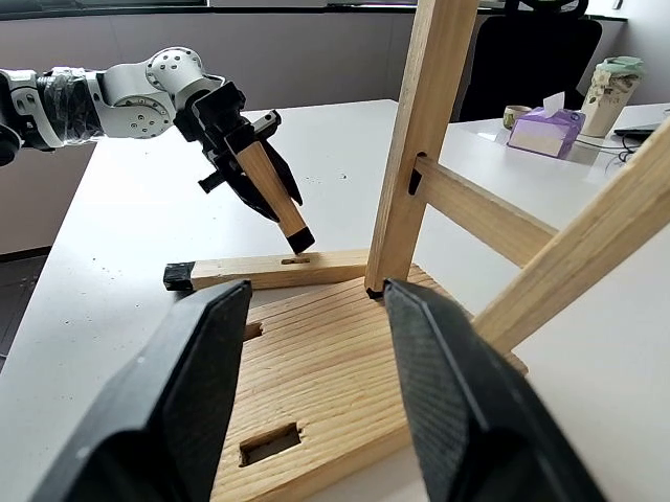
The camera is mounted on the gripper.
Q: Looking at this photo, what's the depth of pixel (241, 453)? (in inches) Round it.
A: Approximately 7 in.
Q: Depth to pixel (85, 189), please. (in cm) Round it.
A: Roughly 47 cm.
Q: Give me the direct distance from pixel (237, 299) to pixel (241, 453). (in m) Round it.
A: 0.13 m or so.
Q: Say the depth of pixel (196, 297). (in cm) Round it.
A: Depth: 8 cm.
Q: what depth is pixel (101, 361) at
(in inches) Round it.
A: Pixel (101, 361) sits about 10 in away.
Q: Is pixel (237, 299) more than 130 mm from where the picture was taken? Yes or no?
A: no
